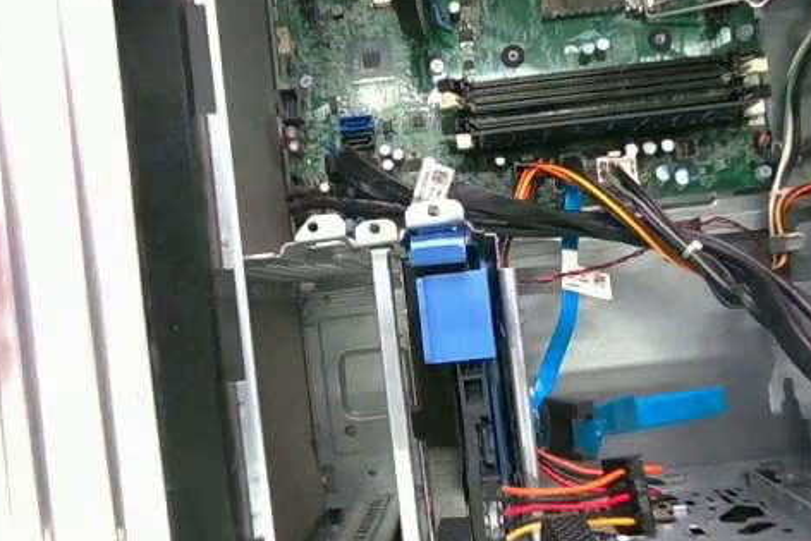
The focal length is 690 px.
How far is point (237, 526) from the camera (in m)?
0.19
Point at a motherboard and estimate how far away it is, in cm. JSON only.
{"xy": [487, 23], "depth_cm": 34.5}
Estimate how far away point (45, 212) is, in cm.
36.2
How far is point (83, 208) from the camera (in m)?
0.36
